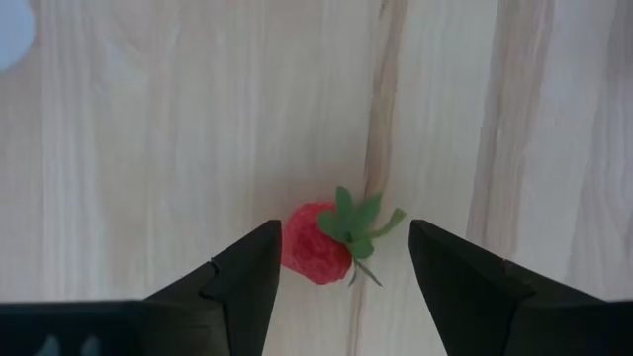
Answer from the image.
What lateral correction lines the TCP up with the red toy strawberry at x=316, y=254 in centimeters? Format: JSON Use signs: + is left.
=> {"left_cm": 1.1}
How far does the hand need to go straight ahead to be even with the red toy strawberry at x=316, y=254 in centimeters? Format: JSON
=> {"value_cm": 1.3}
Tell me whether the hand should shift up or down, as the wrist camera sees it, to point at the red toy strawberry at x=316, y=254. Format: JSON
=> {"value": "down"}
